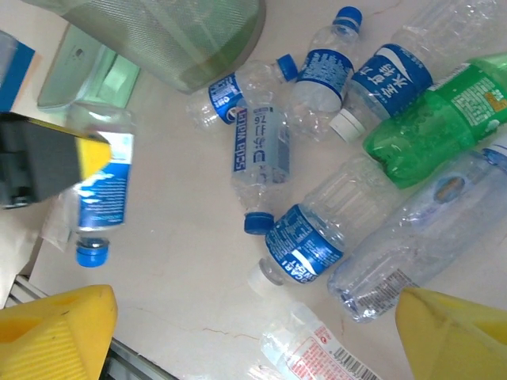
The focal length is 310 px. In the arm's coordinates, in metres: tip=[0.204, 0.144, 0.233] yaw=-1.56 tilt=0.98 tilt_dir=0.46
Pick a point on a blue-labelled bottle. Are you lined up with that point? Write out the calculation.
Blue-labelled bottle: at (305, 246)
Going straight down, the gripper lands at: (383, 308)
Error right in the picture ≈ -0.053 m
Error up in the picture ≈ 0.051 m
Picture right, in the arm's axes = (cos(yaw), sin(yaw)) = (cos(-1.56), sin(-1.56)) = (0.011, -1.000)
Picture up, in the arm's axes = (-sin(yaw), cos(yaw)) = (1.000, 0.011)
Move = error right · picture right + error up · picture up = -0.053 · (0.011, -1.000) + 0.051 · (1.000, 0.011) = (0.050, 0.054) m
New position = tip + move = (0.204, 0.144) + (0.050, 0.054) = (0.254, 0.198) m
Length of the move = √(0.050² + 0.054²) = 0.074 m
Lined up (within 0.02 m)? 0.074 ≥ 0.02, so no
